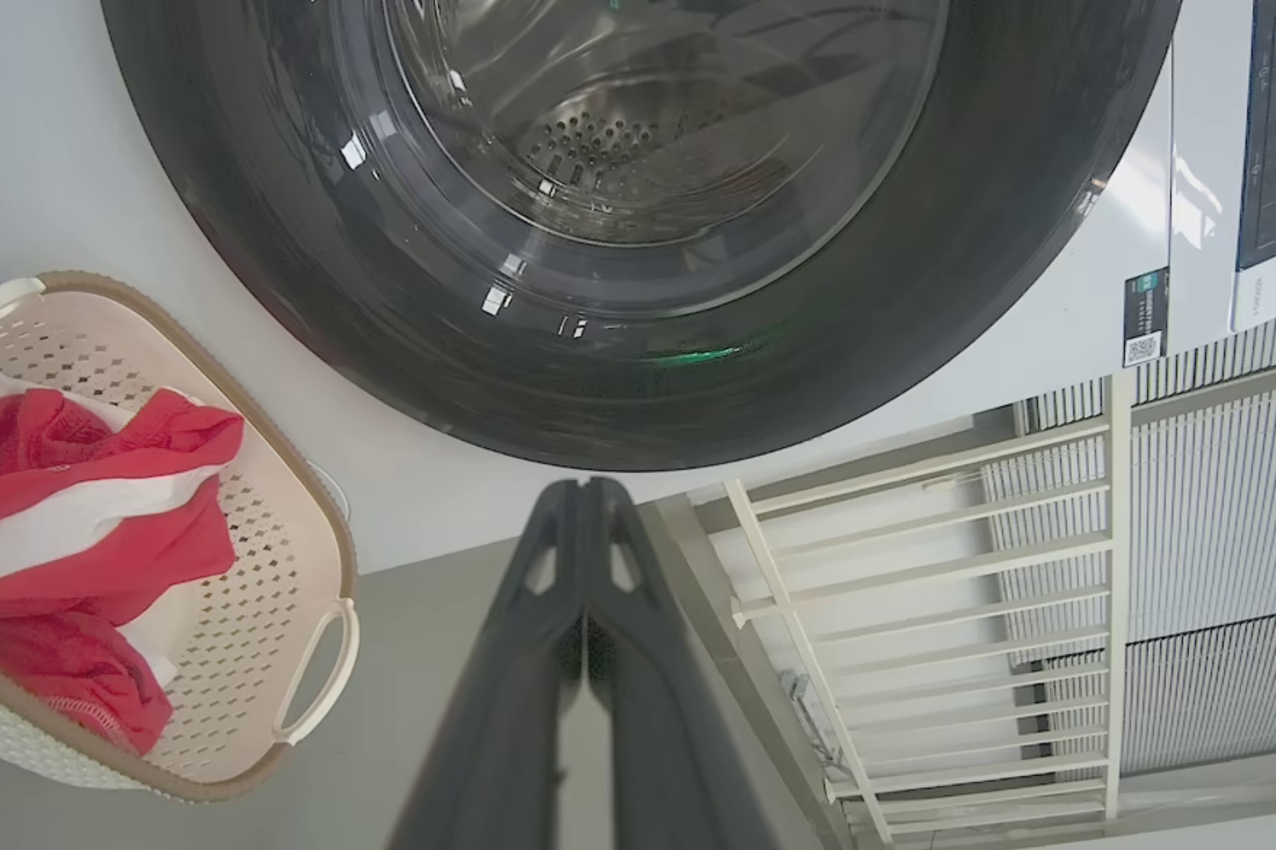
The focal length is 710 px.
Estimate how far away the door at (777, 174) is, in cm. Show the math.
Actual size ≈ 49.7 cm
Endpoints: (167, 174), (1111, 174)
Size in the image = 1111 − 167 = 944 px
Distance from the camera = focal length × actual size ÷ size in the image = 710 × 49.7 ÷ 944 = 37.4 cm
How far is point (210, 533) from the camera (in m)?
0.43
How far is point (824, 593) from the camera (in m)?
1.84
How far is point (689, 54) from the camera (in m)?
0.39
